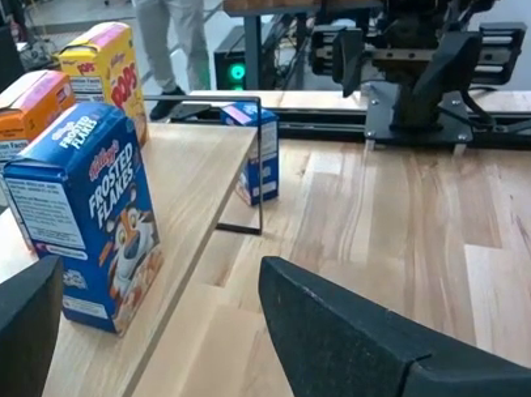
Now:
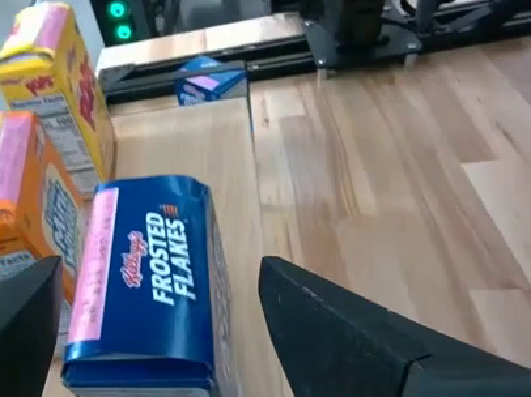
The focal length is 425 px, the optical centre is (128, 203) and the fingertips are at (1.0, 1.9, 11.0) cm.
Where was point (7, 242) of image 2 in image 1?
[16, 131]
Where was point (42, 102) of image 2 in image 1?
[86, 81]
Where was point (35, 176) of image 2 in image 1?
[51, 108]
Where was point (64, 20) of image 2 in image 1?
[119, 33]
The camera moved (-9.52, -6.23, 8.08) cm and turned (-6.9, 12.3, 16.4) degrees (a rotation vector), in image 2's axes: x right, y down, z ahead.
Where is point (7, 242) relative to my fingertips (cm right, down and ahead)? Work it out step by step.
Same point in image 1: (16, 131)
Lens distortion: small
Without the rotation = (16, 131) rotated by (6.9, -12.3, -16.4) degrees = (-119, 121)
Disparity in x = -119 − 7 = -126 px
Pixels from centre = -119 − 128 = -247 px
Depth = (focal length × move right − pixels from centre × move ahead) ÷ disparity = (425 × (-9.52) − (-247) × 8.08) ÷ (-126) = (-4046 − (-1995.76)) ÷ (-126) = -2050.24 ÷ (-126) = 16.3 cm
Right of the camera = (x − centre x) × depth ÷ focal length = (7 − 128) × 16.3 ÷ 425 = -4.6 cm
Down from the camera = (y − centre y) × depth ÷ focal length = (242 − 203) × 16.3 ÷ 425 = 1.5 cm
From the fingertips = (right, down, depth) − fingertips = (-4.6, 1.5, 16.3) − (1.0, 1.9, 11.0) = (-5.6, -0.4, 5.3) cm
Between the fingers? no
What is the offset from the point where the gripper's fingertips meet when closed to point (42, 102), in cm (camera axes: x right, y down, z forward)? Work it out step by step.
Same point in image 1: (86, 81)
Lens distortion: small
Without the rotation = (86, 81) rotated by (6.9, -12.3, -16.4) degrees = (-57, 48)
Disparity in x = -57 − 42 = -99 px
Pixels from centre = -57 − 128 = -185 px
Depth = (focal length × move right − pixels from centre × move ahead) ÷ disparity = (425 × (-9.52) − (-185) × 8.08) ÷ (-99) = (-4046 − (-1494.8)) ÷ (-99) = -2551.2 ÷ (-99) = 25.8 cm
Right of the camera = (x − centre x) × depth ÷ focal length = (42 − 128) × 25.8 ÷ 425 = -5.2 cm
Down from the camera = (y − centre y) × depth ÷ focal length = (102 − 203) × 25.8 ÷ 425 = -6.1 cm
From the fingertips = (right, down, depth) − fingertips = (-5.2, -6.1, 25.8) − (1.0, 1.9, 11.0) = (-6.2, -8.0, 14.8) cm
Between the fingers? no
